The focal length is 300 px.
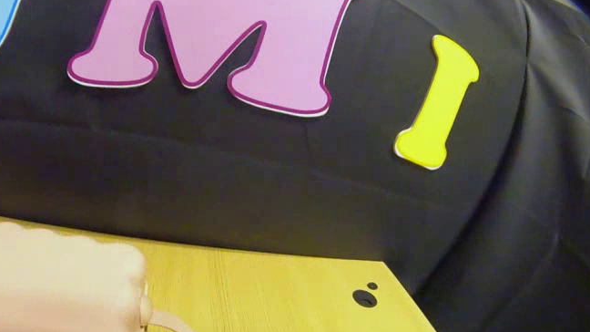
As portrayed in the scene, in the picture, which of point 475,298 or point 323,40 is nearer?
point 323,40

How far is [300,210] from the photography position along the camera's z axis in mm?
533

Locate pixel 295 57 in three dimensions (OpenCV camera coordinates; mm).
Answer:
(7, -170, 384)

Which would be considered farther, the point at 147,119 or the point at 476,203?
the point at 476,203

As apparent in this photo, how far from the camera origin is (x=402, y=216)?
609mm

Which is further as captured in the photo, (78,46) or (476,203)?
(476,203)

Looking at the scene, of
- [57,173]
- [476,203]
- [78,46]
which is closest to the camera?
[78,46]

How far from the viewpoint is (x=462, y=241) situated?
28.12 inches

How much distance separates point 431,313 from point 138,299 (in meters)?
0.846

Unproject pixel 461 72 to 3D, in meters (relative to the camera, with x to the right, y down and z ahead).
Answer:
(0.327, -0.222, 0.477)

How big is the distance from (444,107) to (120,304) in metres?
0.596

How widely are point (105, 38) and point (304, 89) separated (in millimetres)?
280

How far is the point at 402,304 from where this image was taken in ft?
1.839

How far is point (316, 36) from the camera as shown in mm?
376

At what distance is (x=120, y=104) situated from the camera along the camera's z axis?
34.2 cm

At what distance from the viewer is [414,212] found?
0.610m

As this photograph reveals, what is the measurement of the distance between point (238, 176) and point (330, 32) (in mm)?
290

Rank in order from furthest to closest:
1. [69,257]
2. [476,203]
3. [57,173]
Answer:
[476,203] > [57,173] > [69,257]

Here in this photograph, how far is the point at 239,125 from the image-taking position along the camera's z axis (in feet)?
1.358

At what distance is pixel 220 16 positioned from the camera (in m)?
0.326

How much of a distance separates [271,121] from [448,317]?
781 mm

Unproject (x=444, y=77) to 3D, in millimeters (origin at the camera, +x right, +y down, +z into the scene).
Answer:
(280, -197, 472)

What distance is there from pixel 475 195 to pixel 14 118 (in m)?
0.949
